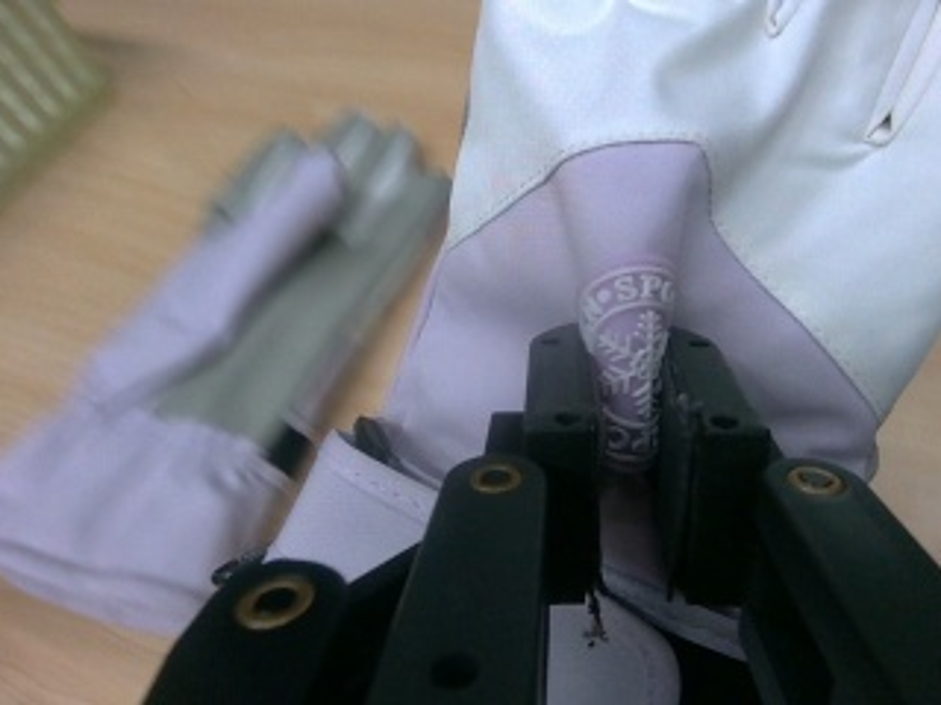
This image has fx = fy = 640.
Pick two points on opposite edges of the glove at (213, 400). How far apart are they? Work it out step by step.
Actual span ≈ 22.4 cm
Endpoints: (45, 594), (416, 169)
Span in pixels = √((416 - 45)² + (594 - 169)²) = 564 px
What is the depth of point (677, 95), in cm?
9.8
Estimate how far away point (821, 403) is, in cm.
9.7
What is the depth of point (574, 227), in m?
0.093
